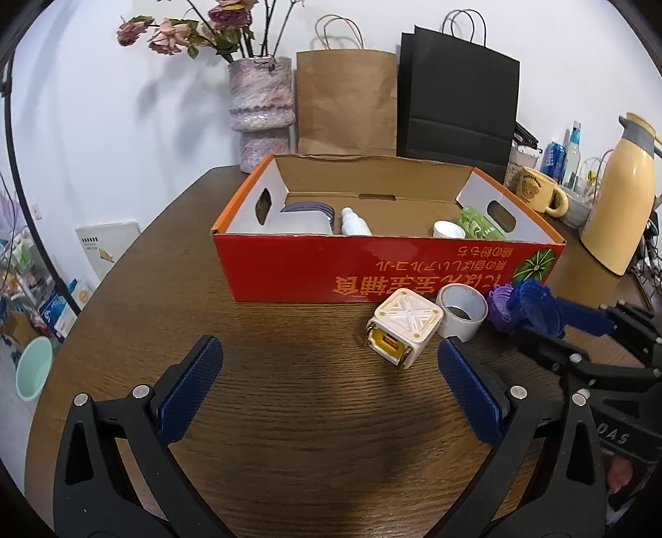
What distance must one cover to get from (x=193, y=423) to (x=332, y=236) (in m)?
0.16

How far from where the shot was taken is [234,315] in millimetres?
198

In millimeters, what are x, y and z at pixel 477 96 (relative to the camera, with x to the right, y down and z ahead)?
(292, -327, 360)

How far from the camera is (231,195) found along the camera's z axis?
15.60 inches

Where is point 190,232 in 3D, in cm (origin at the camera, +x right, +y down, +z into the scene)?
(-18.5, -3.9, 30.2)

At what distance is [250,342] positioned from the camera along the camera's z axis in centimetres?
17.8

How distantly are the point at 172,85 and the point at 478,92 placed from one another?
687mm

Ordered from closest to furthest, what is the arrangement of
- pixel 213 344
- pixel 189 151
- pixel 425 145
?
pixel 213 344
pixel 425 145
pixel 189 151

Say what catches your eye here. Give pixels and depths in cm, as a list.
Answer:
- box (372, 269): 18.4 cm
- vase (263, 112): 38.9 cm
- black bag (457, 99): 37.1 cm
- held blue lid (534, 306): 12.4 cm
- brown bag (346, 102): 42.8 cm
- yellow mug (536, 195): 39.7 cm

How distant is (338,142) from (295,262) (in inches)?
15.15

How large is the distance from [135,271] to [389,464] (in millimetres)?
311

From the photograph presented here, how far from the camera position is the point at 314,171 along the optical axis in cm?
35.9

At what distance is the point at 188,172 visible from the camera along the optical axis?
1.860ft

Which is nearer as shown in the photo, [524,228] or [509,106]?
[524,228]

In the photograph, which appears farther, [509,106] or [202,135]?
[202,135]

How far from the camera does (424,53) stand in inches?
12.73

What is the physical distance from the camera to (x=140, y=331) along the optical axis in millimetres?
174

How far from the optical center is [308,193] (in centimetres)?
37.8
